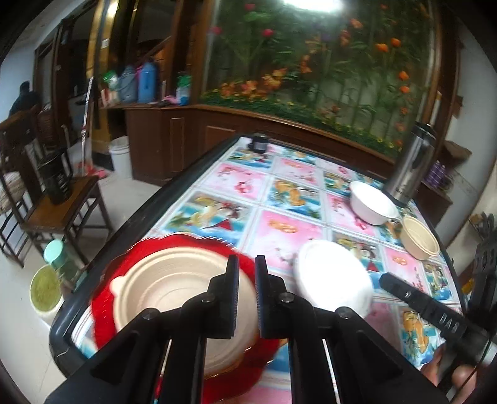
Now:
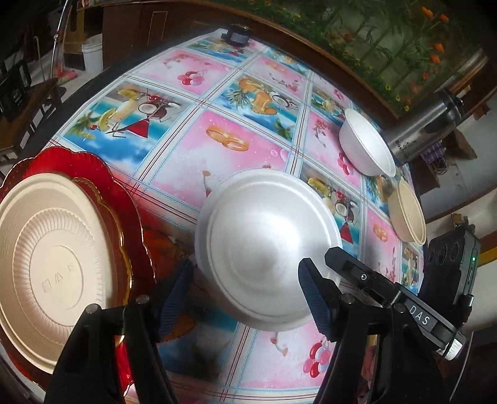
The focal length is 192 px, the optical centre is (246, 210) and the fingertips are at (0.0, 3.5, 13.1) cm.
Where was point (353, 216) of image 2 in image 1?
[375, 255]
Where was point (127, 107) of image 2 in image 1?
[210, 211]
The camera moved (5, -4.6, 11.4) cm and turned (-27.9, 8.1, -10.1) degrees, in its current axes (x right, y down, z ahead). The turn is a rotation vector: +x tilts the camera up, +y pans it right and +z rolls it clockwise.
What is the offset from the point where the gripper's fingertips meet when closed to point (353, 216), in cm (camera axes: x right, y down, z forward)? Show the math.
Same point in image 1: (375, 255)
Lens distortion: too large to triangulate
Depth ≈ 25.1 cm
Right of the camera ≈ 15.8 cm
Down from the camera ≈ 0.9 cm
From the fingertips = (right, down, depth) - fingertips = (15.8, 0.9, 25.1) - (0.0, 3.5, 13.1) = (15.8, -2.6, 12.0) cm
Between the fingers? no
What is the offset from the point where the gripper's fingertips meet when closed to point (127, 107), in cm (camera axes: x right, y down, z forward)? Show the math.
Same point in image 1: (210, 211)
Lens distortion: too large to triangulate
Depth ≈ 17.7 cm
Right of the camera ≈ -14.6 cm
Down from the camera ≈ -12.7 cm
From the fingertips = (right, down, depth) - fingertips = (-14.6, -12.7, 17.7) - (0.0, 3.5, 13.1) = (-14.6, -16.2, 4.6) cm
Between the fingers? no
